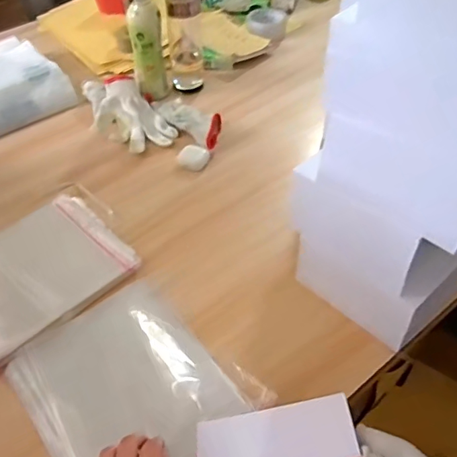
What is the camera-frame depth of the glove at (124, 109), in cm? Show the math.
Opposite edges: (86, 81), (146, 149)
Actual size across the view ≈ 17.1 cm
Size in the image = √((146 − 86)² + (149 − 81)²) = 91 px
Focal length ≈ 480 px
Depth = focal length × actual size / size in the image = 480 × 17.1 / 91 = 90.2 cm
